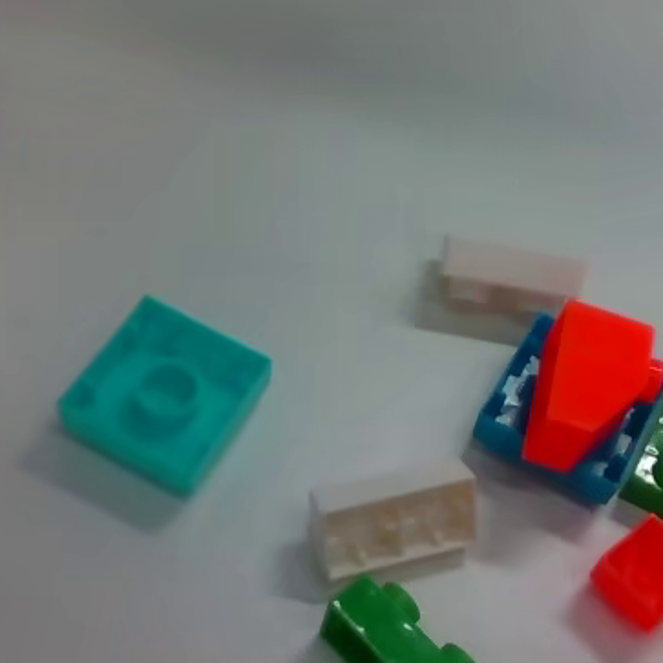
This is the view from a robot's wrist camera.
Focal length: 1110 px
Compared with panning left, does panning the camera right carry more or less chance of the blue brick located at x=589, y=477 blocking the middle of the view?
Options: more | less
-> more
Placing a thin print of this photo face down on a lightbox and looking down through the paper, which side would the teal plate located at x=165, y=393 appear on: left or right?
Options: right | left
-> right
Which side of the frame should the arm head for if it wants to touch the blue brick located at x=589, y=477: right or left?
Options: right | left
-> right
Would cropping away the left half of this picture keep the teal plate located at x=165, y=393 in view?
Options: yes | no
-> no
